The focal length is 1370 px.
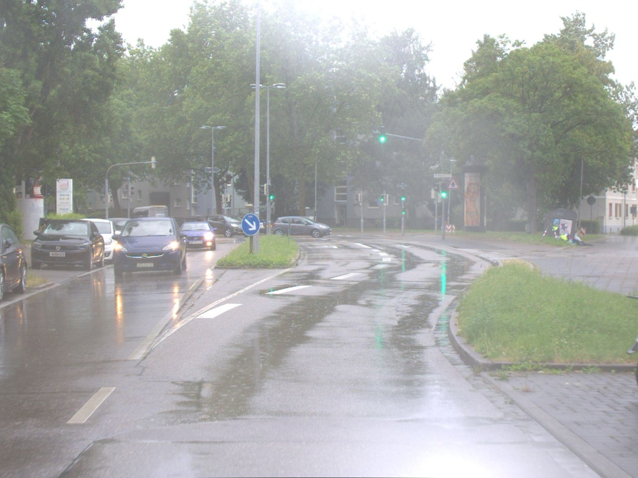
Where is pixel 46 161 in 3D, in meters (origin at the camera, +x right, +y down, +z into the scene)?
(-12.05, -3.38, 60.27)

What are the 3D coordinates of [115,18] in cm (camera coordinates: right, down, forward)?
(-903, -970, 6043)

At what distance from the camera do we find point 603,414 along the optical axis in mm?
10554

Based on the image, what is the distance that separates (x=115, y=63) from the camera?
2315 inches

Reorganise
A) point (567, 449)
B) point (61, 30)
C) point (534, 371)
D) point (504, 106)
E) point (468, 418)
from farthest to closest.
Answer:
point (504, 106)
point (61, 30)
point (534, 371)
point (468, 418)
point (567, 449)

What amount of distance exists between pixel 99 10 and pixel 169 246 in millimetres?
28838

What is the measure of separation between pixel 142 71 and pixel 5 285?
37.2 m

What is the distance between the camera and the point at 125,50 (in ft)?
192

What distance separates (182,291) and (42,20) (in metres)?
25.2

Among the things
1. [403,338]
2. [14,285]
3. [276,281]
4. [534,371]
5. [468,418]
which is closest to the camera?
[468,418]

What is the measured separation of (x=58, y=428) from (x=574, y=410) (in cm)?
403

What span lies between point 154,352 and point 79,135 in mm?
44712

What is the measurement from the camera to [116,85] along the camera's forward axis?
60041mm

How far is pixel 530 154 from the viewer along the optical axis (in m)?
69.2

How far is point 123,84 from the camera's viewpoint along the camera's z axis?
194 ft

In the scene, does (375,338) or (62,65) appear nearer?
(375,338)

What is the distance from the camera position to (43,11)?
56.0 meters

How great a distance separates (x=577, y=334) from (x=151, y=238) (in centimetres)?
2150

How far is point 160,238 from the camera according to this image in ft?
113

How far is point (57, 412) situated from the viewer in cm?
1050

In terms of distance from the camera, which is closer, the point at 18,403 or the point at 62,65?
the point at 18,403

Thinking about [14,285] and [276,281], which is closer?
[14,285]

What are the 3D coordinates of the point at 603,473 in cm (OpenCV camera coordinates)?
(171, 140, 825)
